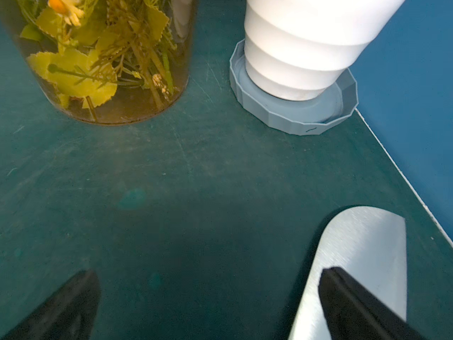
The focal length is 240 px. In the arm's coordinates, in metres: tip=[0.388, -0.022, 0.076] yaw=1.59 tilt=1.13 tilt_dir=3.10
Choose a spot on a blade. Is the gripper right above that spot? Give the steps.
Blade: pixel (358, 244)
Where the gripper would land: (196, 318)
Error right in the image ≈ 0.126 m
Error up in the image ≈ 0.049 m
Image right, in the arm's axes = (cos(yaw), sin(yaw)) = (cos(1.59), sin(1.59)) = (-0.019, 1.000)
Image up, in the arm's axes = (-sin(yaw), cos(yaw)) = (-1.000, -0.019)
Move = error right * image right + error up * image up = 0.126 * (-0.019, 1.000) + 0.049 * (-1.000, -0.019) = (-0.051, 0.125) m
Target = tip + move = (0.388, -0.022) + (-0.051, 0.125) = (0.337, 0.103) m
Distance to move = sqrt((-0.051)^2 + 0.125^2) = 0.135 m
Lined up (within 0.02 m)? 0.135 >= 0.02, so no
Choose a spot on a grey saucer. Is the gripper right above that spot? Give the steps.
Grey saucer: pixel (336, 111)
Where the gripper would land: (196, 318)
Error right in the image ≈ 0.146 m
Error up in the image ≈ 0.181 m
Image right, in the arm's axes = (cos(yaw), sin(yaw)) = (cos(1.59), sin(1.59)) = (-0.019, 1.000)
Image up, in the arm's axes = (-sin(yaw), cos(yaw)) = (-1.000, -0.019)
Move = error right * image right + error up * image up = 0.146 * (-0.019, 1.000) + 0.181 * (-1.000, -0.019) = (-0.184, 0.143) m
Target = tip + move = (0.388, -0.022) + (-0.184, 0.143) = (0.204, 0.121) m
Distance to move = sqrt((-0.184)^2 + 0.143^2) = 0.233 m
Lined up (within 0.02 m)? 0.233 >= 0.02, so no
